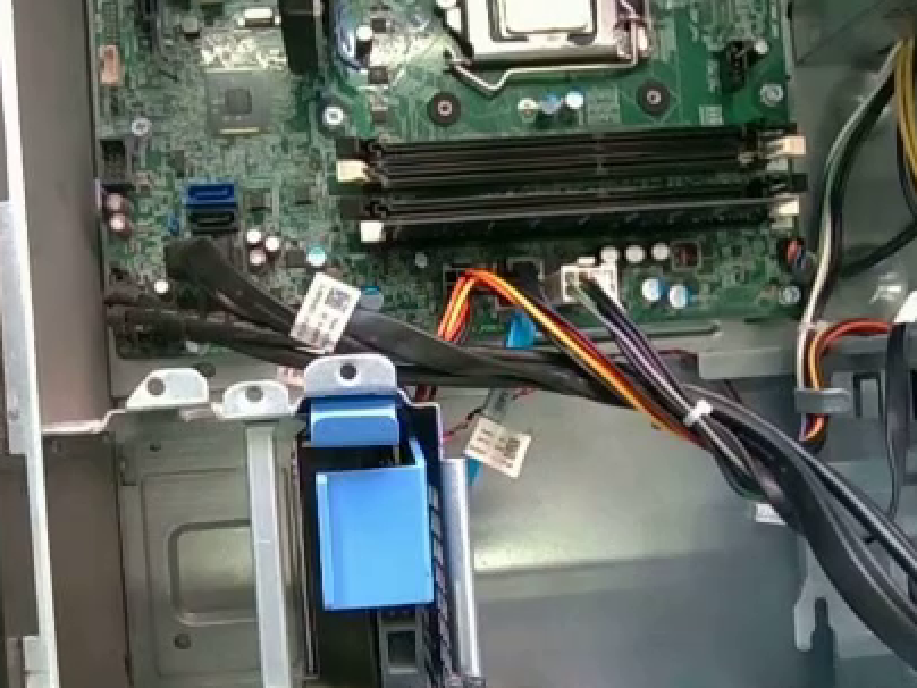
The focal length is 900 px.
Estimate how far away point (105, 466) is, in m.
0.306
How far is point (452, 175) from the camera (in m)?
0.305
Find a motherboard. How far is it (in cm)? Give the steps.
Pixel: (396, 60)
Edge pixels: (94, 78), (786, 78)
Size in the image = 786 - 94 = 692 px
Physical size ≈ 24.6 cm
Distance = focal length · physical size / size in the image = 900 · 24.6 / 692 = 32.0 cm
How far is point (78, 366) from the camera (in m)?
0.263
